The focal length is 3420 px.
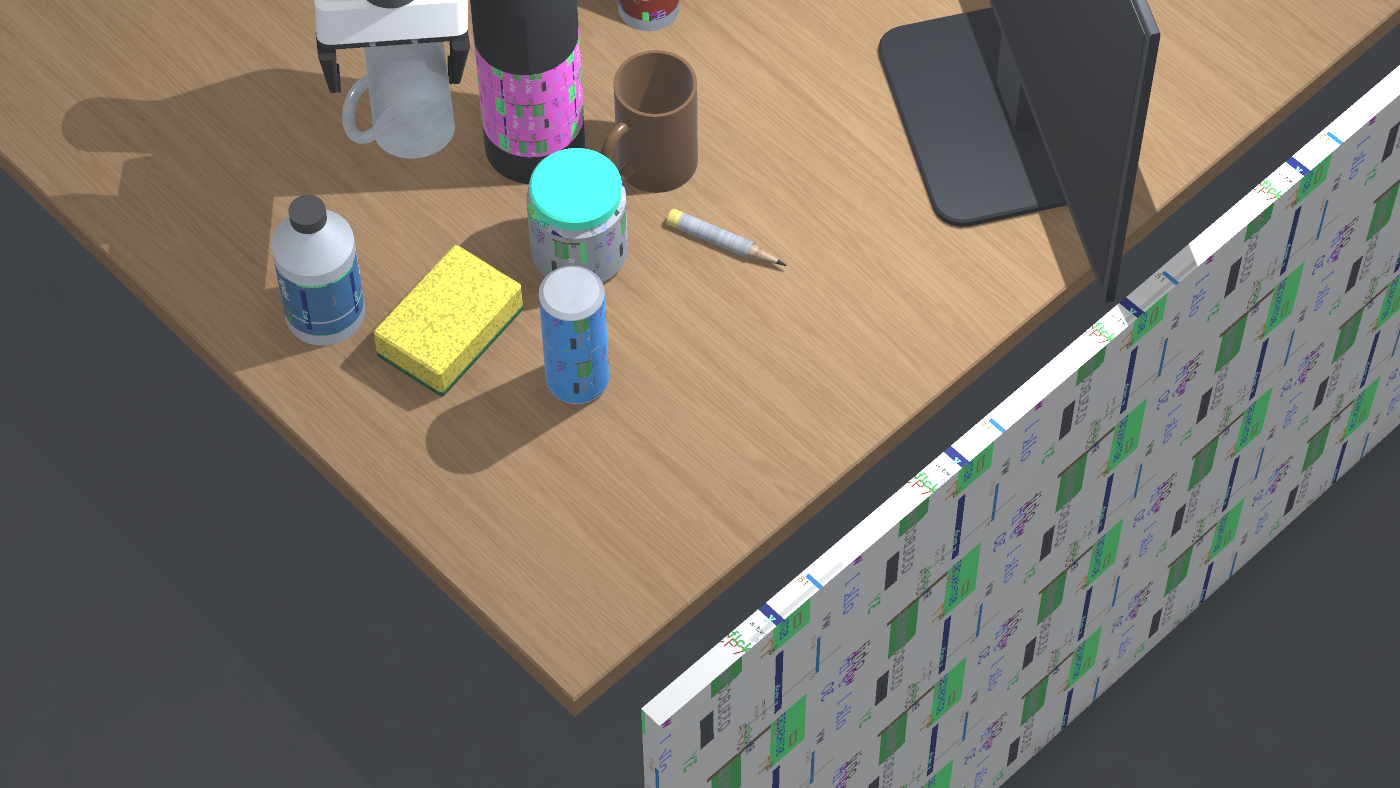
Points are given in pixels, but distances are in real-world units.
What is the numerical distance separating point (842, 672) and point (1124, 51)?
56.4 centimetres

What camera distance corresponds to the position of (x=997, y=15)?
114.56 inches

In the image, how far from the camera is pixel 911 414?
2.836 meters

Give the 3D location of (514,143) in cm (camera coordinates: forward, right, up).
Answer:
(291.6, -15.8, 21.4)

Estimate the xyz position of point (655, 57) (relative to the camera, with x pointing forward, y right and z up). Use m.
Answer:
(2.906, -0.038, 0.286)

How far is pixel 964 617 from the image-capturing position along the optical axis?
289.8 cm

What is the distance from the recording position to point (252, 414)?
3.549 meters

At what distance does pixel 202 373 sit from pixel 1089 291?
939 millimetres

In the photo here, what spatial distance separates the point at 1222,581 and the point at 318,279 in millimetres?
1087

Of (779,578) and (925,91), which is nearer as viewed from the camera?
(925,91)

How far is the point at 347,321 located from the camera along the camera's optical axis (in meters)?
2.860

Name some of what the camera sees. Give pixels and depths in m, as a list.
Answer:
- marker (719,236): 2.916 m
- sponge (448,320): 2.845 m

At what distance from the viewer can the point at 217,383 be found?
356.9 cm

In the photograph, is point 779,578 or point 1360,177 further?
point 779,578

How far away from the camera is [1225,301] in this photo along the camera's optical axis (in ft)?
9.386

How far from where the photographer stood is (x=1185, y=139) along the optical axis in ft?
9.793

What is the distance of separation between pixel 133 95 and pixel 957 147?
0.727m

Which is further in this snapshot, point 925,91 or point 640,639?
point 925,91
